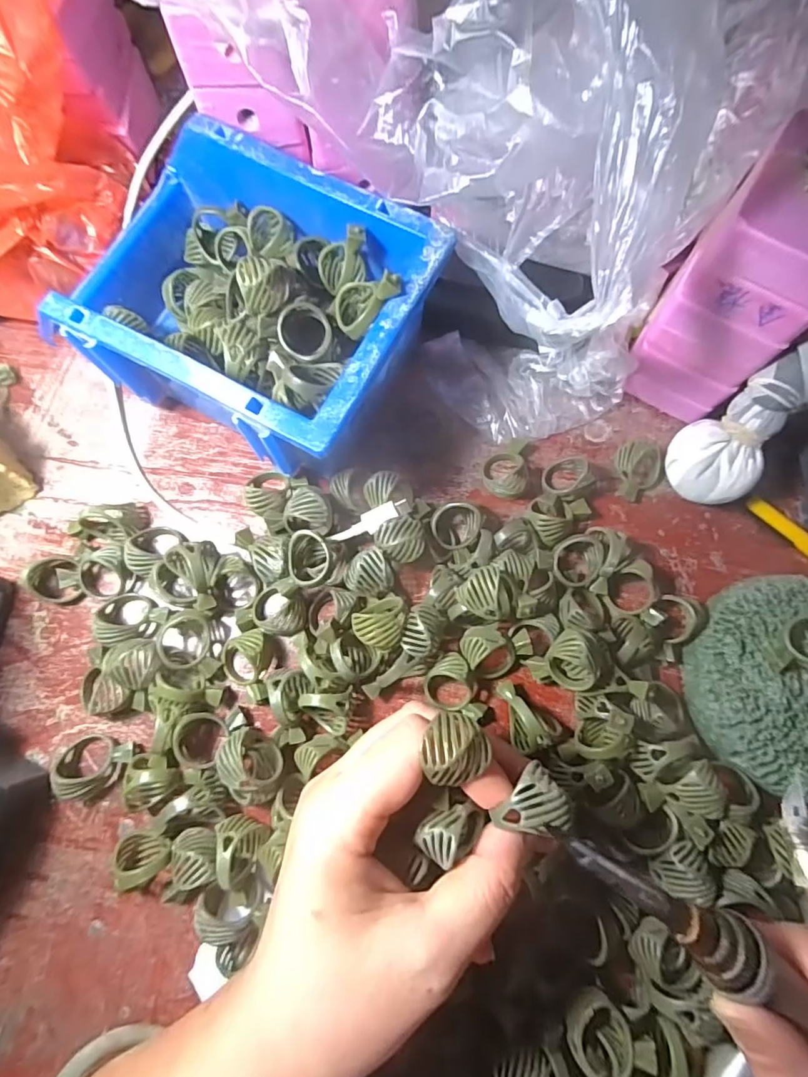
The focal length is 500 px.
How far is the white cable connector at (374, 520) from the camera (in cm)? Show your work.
Edges: (341, 541), (405, 498)
Real size ≈ 3.9 cm
Size in the image = √((405 − 341)² + (541 − 498)²) = 77 px
Distance = focal length × real size / size in the image = 500 × 3.9 / 77 = 25.3 cm
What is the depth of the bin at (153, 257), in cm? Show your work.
Edges: (50, 293), (348, 446)
Real size ≈ 17.2 cm
Size in the image = √((348 − 50)² + (446 − 293)²) = 335 px
Distance = focal length × real size / size in the image = 500 × 17.2 / 335 = 25.7 cm
